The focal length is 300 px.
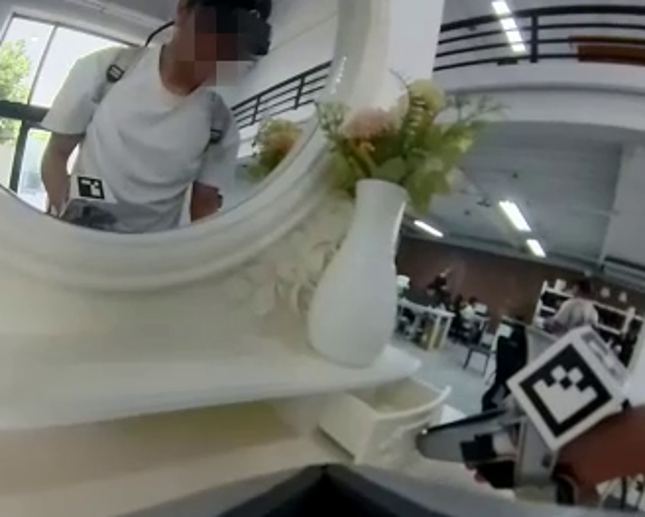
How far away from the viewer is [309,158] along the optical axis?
33.5 centimetres

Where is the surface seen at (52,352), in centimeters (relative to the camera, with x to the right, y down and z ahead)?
(-22.1, 6.6, 18.2)

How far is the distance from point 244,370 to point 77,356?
5.76 inches

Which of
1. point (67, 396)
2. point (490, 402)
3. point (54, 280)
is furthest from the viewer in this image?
point (490, 402)

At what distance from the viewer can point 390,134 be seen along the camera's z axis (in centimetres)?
32.5

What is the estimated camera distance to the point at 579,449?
15.4cm

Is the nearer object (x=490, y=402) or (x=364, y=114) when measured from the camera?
(x=364, y=114)

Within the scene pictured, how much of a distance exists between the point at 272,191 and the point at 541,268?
230.11 inches

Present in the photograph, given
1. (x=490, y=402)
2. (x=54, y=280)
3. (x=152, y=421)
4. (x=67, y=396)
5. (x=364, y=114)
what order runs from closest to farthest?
(x=67, y=396) → (x=54, y=280) → (x=152, y=421) → (x=364, y=114) → (x=490, y=402)

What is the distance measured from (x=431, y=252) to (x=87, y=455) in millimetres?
5502

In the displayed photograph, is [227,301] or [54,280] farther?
[227,301]

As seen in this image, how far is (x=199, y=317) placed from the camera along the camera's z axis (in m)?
0.30

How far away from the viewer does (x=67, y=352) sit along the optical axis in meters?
0.19

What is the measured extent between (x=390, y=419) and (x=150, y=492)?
229 mm

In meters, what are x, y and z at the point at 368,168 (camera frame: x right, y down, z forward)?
(0.052, -0.103, 0.337)

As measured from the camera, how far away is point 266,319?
0.35m

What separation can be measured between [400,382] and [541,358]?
20.8 centimetres

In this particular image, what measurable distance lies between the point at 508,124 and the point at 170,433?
10.177 ft

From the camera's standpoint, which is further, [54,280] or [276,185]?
[276,185]

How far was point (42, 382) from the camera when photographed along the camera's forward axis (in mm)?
146

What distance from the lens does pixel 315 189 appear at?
0.34 meters

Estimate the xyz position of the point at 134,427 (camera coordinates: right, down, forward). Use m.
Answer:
(-0.195, 0.166, 0.239)

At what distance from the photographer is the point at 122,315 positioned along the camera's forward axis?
0.25 meters
